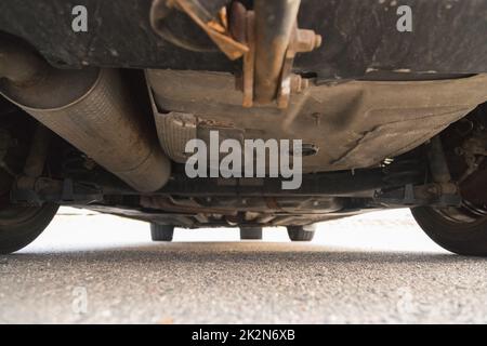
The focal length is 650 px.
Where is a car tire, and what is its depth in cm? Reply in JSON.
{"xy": [300, 234], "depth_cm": 484.7}
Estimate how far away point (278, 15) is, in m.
1.94
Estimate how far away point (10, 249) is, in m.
2.87
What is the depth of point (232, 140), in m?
2.47
